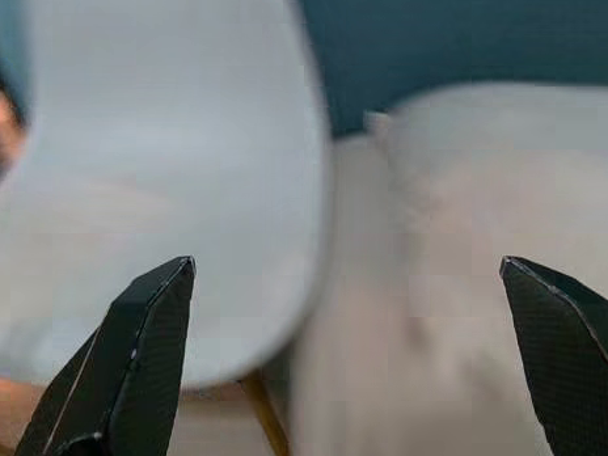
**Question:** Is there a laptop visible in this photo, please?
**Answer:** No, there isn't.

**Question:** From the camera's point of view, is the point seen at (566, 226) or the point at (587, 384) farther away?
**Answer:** point seen at (566, 226)

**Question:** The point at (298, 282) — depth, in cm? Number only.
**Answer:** 55.0

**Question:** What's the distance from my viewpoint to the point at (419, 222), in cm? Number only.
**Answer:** 41.6

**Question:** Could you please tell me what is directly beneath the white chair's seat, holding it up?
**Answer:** A wooden-looking leg

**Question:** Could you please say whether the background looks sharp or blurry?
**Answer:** It looks blurry.

